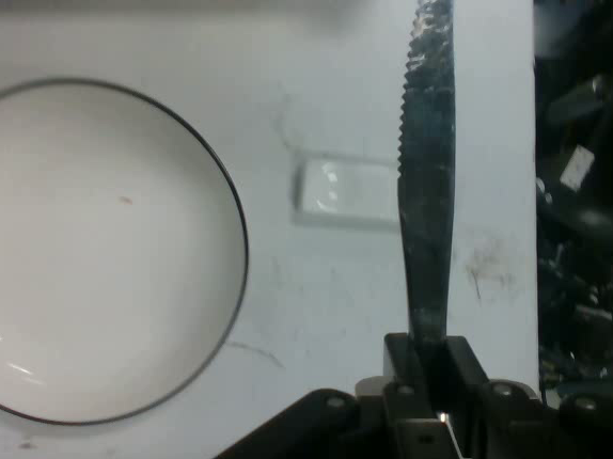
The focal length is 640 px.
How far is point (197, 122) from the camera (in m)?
0.371
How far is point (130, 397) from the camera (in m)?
0.360
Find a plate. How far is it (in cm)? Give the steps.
Pixel: (112, 234)
Endpoints: (113, 85), (113, 418)
Span in pixels = 418 - 85 = 333 px
True span ≈ 18.0 cm
Depth = focal length × true span / span in pixels = 640 × 18.0 / 333 = 34.6 cm
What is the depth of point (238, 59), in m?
0.373
